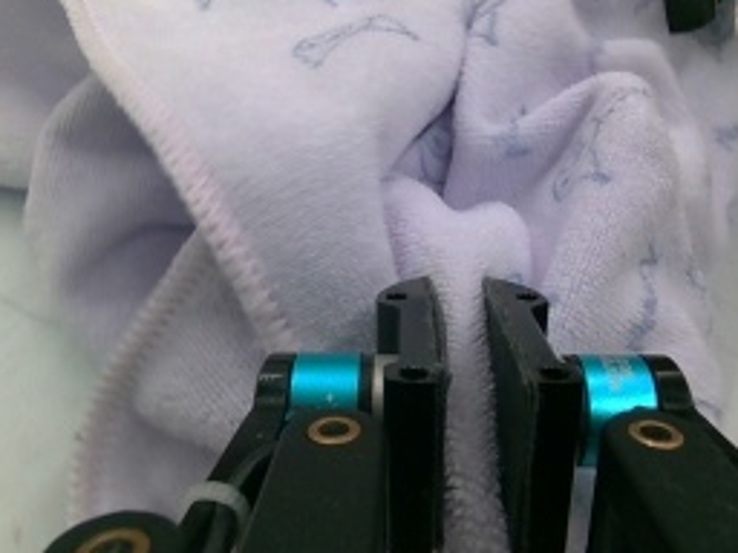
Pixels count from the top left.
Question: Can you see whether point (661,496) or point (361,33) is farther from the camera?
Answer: Point (361,33)

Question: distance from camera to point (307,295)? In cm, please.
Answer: Around 11.1 centimetres

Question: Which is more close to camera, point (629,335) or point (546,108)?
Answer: Point (629,335)

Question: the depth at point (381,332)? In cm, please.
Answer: Around 10.5 centimetres

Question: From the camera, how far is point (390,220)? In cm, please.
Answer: Around 13.1 centimetres

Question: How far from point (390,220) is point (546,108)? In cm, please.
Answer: Around 5.6 centimetres

